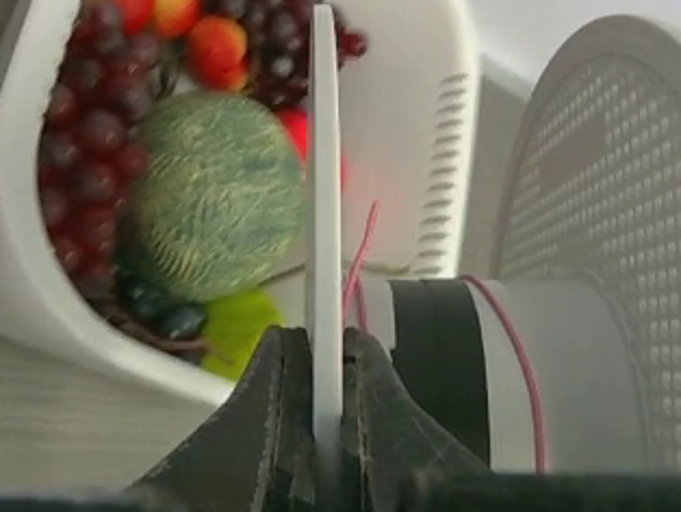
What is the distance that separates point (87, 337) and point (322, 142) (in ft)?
0.826

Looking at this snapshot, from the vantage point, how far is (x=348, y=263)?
560 mm

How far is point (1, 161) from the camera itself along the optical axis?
330 millimetres

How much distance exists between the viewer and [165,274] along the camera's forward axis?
1.520ft

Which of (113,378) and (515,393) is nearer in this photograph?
(515,393)

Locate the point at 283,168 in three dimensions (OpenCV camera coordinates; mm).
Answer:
(-32, -48, 469)

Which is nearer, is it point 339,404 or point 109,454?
point 339,404

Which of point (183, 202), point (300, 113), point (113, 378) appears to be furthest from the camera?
point (300, 113)

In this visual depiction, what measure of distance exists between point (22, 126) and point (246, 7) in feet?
0.799

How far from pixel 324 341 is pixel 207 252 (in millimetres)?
352

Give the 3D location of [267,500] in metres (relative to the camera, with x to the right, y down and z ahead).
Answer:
(-0.007, 0.022, 0.077)

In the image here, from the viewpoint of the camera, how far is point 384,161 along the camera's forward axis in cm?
58.9

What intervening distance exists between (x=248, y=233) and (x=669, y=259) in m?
0.329

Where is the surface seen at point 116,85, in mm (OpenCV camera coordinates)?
(-107, -81, 404)

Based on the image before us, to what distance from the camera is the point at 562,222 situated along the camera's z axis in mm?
202

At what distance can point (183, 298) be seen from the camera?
474 millimetres

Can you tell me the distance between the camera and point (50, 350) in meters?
0.470

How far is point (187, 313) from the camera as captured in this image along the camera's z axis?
1.512 ft

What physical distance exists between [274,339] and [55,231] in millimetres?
287

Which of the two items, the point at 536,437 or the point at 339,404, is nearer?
the point at 339,404

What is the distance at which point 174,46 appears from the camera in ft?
1.754

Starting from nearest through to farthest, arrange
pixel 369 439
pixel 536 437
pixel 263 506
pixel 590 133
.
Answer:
pixel 263 506, pixel 369 439, pixel 536 437, pixel 590 133

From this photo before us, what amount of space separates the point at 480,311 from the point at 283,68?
44.3cm
